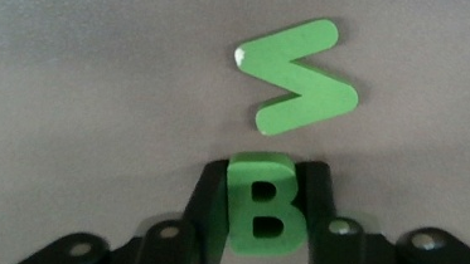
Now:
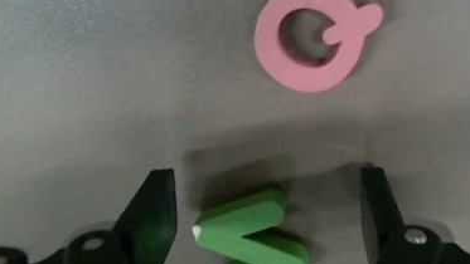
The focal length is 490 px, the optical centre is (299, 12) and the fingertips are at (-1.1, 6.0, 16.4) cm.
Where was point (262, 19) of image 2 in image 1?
out of view
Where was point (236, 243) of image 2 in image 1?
[282, 68]
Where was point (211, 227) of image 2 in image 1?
[256, 51]
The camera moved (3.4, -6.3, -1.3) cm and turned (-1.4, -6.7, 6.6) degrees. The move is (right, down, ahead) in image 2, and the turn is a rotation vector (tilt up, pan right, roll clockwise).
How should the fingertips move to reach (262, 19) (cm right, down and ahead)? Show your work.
Match in image 1: out of view, so can't triangulate
Depth: about 14.4 cm
Right of the camera = (x - centre x) * depth / focal length = (262 - 299) * 14.4 / 490 = -1.1 cm
Down from the camera = (y - centre y) * depth / focal length = (19 - 12) * 14.4 / 490 = 0.2 cm
From the fingertips = (right, down, depth) - fingertips = (-1.1, 0.2, 14.4) - (-1.1, 6.0, 16.4) = (0.0, -5.8, -2.0) cm
If I closed now, would that point be between the fingertips? no
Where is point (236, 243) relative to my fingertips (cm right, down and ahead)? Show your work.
Match in image 1: (282, 68)
Lens distortion: small
With the camera's turn undone = (282, 68) rotated by (1.4, 6.7, -6.6) degrees = (345, 54)
Disparity in y = 54 - 243 = -189 px
Pixels from centre = 54 - 12 = 42 px
Depth = (focal length * move down - pixels from centre * move ahead) / disparity = (490 * (-6.3) - 42 * (-1.3)) / (-189) = (-3087 - (-54.6)) / (-189) = -3032.4 / (-189) = 16.0 cm
Right of the camera = (x - centre x) * depth / focal length = (236 - 299) * 16.0 / 490 = -2.1 cm
Down from the camera = (y - centre y) * depth / focal length = (243 - 12) * 16.0 / 490 = 7.5 cm
From the fingertips = (right, down, depth) - fingertips = (-2.1, 7.5, 16.0) - (-1.1, 6.0, 16.4) = (-1.0, 1.5, -0.4) cm
If I closed now, would that point be between the fingertips? maybe
